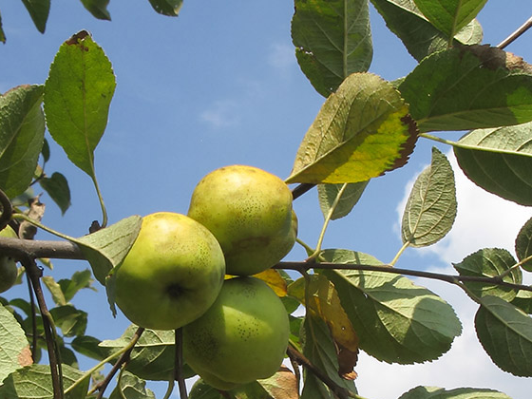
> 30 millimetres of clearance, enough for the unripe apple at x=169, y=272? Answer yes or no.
no
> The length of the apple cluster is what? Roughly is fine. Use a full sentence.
The maximum extent of the apple cluster is roughly 99 millimetres.
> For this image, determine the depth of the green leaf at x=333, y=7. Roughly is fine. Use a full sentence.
The scene depth at the green leaf at x=333, y=7 is 629 millimetres.
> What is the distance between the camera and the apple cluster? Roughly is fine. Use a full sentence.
The distance between the camera and the apple cluster comes out to 569 millimetres.
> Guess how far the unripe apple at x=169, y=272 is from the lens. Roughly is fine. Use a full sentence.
Seen from the camera, the unripe apple at x=169, y=272 lies at a depth of 563 millimetres.
